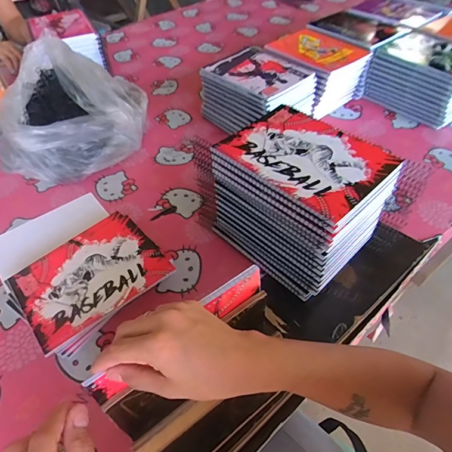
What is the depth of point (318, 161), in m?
0.469
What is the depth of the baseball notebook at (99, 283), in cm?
52.8
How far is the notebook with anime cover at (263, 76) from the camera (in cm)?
79.5
